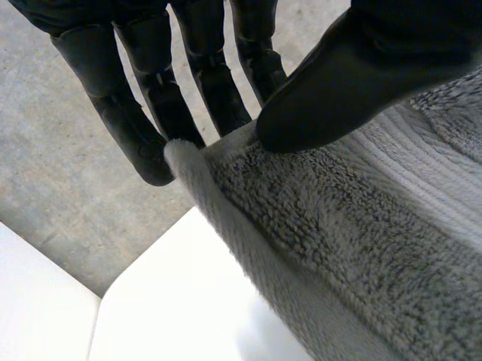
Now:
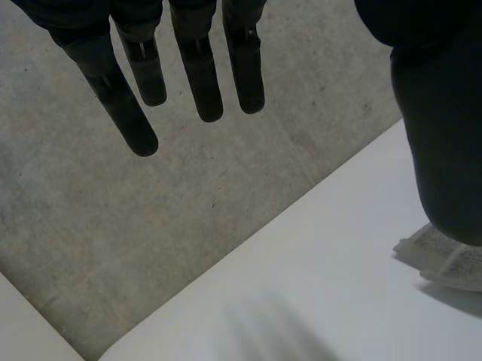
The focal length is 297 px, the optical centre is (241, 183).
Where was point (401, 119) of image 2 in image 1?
hidden
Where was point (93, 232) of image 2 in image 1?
[80, 165]
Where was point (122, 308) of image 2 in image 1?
[123, 240]
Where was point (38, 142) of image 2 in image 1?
[0, 68]
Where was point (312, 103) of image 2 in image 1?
[298, 12]
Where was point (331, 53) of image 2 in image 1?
out of view
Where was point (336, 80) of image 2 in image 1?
out of view
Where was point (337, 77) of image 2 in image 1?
out of view
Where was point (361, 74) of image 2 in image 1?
out of view
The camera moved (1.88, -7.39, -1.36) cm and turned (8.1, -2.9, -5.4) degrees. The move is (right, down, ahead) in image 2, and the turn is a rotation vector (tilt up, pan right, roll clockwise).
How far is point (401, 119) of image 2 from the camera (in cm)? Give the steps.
Match in image 1: hidden, so can't triangulate
Depth by eye ≈ 70.5 cm
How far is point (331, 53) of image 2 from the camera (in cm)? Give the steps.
Match in image 1: out of view, so can't triangulate
Depth by eye ≈ 65.4 cm
